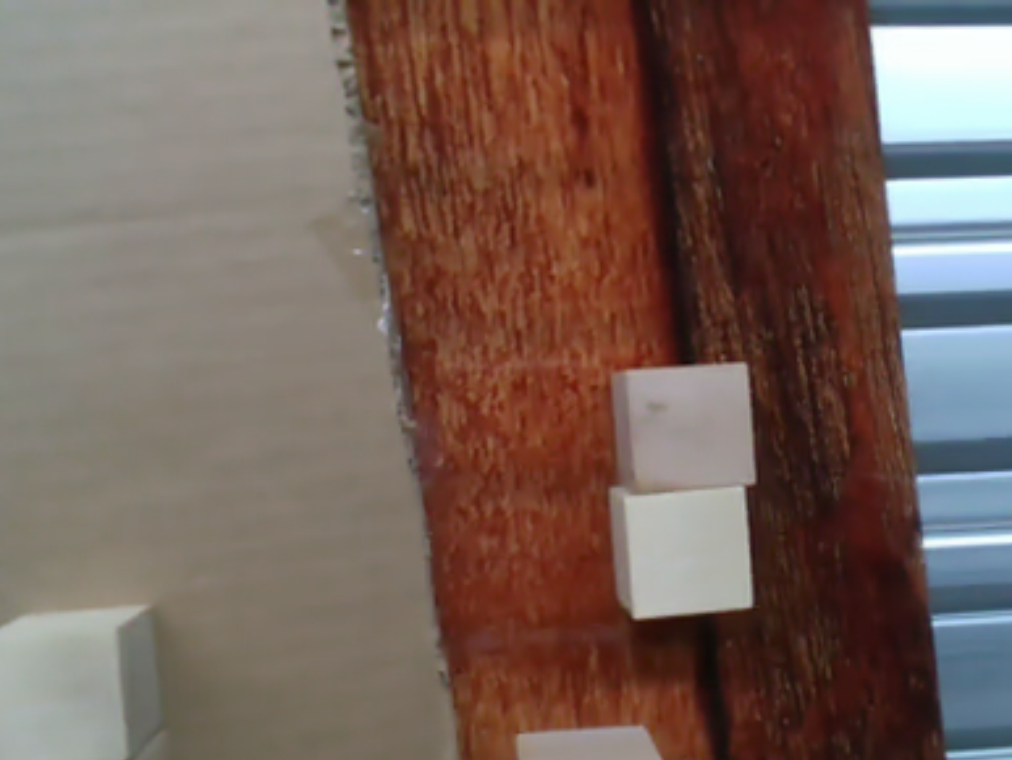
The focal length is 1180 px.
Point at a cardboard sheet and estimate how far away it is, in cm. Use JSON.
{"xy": [82, 428], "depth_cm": 28.6}
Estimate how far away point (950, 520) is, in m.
0.325
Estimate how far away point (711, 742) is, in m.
0.318
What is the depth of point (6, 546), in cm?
28.6
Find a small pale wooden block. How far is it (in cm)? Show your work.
Position in the image: (682, 404)
Endpoints: (618, 432), (751, 423)
Apparent span = sqrt((751 - 618)^2 + (432 - 423)^2) = 133 px
Actual span ≈ 3.2 cm
Depth = focal length * actual span / apparent span = 1180 * 3.2 / 133 = 28.4 cm
